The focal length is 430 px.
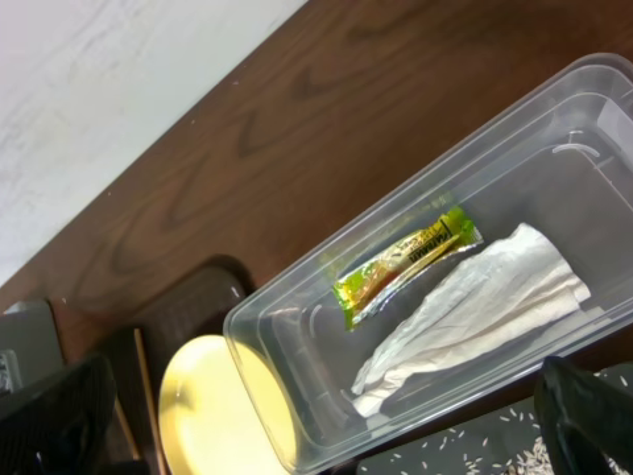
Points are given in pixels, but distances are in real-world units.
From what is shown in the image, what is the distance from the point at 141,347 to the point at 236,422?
15.8 centimetres

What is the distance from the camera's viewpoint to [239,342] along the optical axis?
13.26 inches

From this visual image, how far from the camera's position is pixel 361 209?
0.402m

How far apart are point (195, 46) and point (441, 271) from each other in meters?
0.334

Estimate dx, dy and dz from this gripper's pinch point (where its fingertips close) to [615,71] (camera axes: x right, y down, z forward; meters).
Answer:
(0.166, -0.126, 0.139)

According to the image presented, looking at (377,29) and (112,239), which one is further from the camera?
(112,239)

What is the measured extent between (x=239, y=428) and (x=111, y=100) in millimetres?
370

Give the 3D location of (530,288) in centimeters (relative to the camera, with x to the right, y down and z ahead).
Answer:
(15.5, 3.7, 30.6)

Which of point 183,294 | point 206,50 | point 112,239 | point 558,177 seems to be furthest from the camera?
point 112,239

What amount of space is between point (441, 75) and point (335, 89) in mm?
103

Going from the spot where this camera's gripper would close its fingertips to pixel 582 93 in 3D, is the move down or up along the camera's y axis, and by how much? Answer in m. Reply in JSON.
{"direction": "up", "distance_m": 0.125}

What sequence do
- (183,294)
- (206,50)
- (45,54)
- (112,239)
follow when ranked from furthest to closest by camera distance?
1. (112,239)
2. (183,294)
3. (206,50)
4. (45,54)

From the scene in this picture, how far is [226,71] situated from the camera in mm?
488

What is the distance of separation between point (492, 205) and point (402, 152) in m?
0.093

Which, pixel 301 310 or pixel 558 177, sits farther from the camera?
pixel 301 310

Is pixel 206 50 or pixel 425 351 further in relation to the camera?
pixel 206 50

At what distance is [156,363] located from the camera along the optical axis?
1.656 ft

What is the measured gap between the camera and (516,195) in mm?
331

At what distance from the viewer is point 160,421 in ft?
1.572

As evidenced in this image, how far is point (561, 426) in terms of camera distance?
86 millimetres

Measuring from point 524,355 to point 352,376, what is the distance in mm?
147

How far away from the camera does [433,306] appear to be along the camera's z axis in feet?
1.079

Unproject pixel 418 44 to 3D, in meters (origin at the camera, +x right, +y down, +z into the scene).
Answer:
(0.093, -0.176, 0.387)

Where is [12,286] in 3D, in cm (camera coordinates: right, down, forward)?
(-47.7, 7.8, 66.9)

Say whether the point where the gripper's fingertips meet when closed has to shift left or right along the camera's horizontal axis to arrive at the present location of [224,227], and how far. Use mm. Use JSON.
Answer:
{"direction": "left", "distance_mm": 102}

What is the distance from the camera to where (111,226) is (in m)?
0.567

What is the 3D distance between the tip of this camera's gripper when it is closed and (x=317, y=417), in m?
0.331
